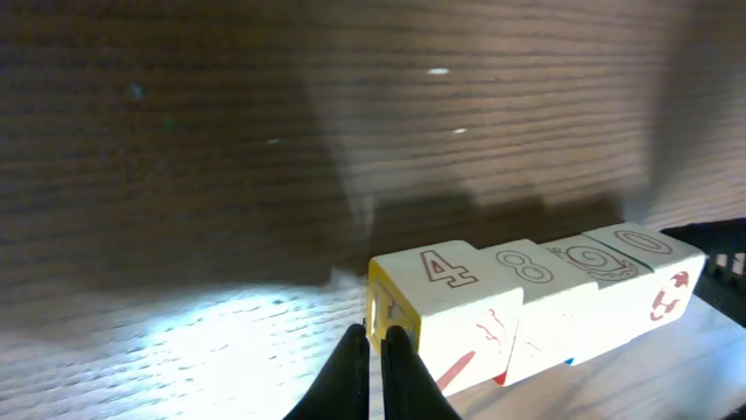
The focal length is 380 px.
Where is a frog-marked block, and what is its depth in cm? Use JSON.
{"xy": [438, 295], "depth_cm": 9.2}
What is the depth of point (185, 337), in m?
0.09
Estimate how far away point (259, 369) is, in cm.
10.7
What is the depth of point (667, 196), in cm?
17.2
